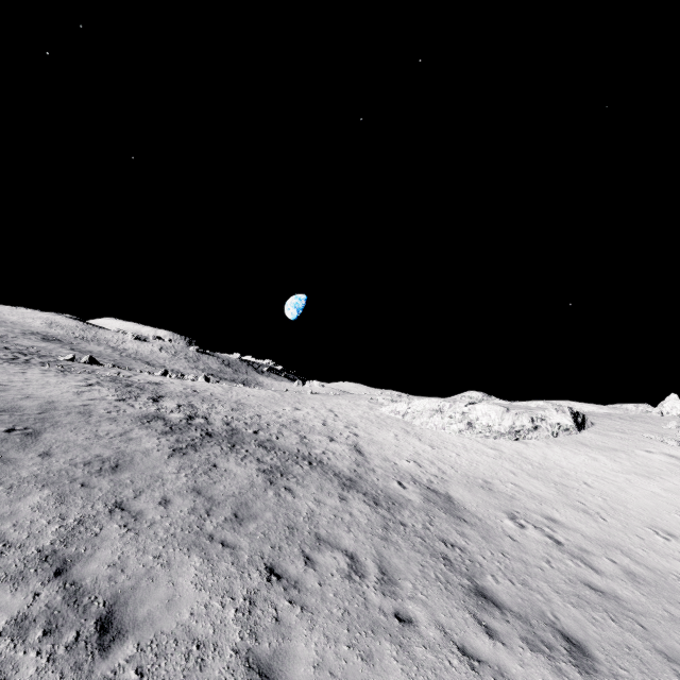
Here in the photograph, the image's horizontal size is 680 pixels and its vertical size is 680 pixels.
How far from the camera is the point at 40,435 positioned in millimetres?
11281

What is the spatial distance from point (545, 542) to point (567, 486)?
7.10 metres

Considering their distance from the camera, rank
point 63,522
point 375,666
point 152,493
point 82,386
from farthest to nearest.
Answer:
point 82,386 → point 152,493 → point 63,522 → point 375,666

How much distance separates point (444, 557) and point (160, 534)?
7.53 metres

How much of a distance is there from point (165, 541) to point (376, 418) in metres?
23.0

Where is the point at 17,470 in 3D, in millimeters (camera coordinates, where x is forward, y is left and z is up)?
(8633, 8188, -3305)

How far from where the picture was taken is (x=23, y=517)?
275 inches

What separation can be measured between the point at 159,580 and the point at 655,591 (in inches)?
529

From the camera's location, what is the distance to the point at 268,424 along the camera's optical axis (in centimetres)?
2159

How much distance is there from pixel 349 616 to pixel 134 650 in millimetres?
3732

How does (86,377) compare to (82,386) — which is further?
(86,377)

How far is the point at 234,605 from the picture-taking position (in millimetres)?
6238

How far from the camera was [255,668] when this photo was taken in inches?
205

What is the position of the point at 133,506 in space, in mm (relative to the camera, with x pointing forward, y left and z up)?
(8422, 5119, -4119)

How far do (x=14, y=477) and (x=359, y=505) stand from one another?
9.60 metres

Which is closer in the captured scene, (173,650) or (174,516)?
(173,650)

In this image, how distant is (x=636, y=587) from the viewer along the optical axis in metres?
10.1

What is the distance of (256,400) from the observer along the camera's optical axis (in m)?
32.2

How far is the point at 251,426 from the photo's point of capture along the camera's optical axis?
65.3 feet

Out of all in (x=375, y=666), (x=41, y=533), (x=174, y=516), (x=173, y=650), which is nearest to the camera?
(x=173, y=650)

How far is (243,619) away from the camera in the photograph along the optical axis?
598 cm

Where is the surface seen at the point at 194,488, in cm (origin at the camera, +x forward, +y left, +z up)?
(1020, 435, -445)
